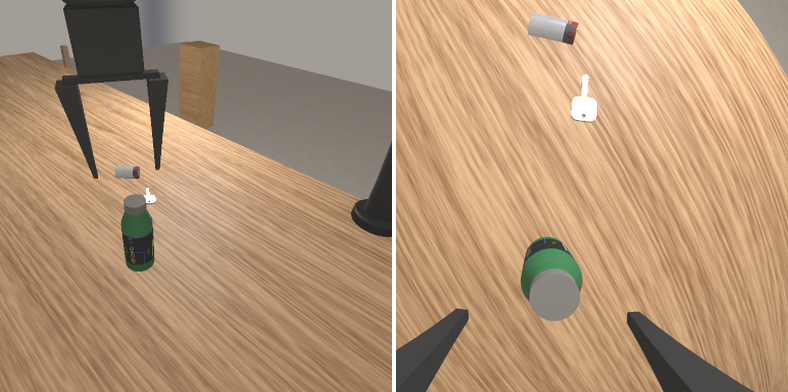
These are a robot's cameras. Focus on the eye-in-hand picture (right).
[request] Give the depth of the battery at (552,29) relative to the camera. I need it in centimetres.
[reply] 25.7cm
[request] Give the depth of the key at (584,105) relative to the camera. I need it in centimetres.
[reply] 28.1cm
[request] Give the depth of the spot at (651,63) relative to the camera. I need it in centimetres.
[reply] 30.2cm
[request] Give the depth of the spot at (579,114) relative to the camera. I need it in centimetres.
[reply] 28.0cm
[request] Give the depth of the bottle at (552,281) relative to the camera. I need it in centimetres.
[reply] 15.8cm
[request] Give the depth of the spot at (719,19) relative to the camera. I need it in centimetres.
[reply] 32.7cm
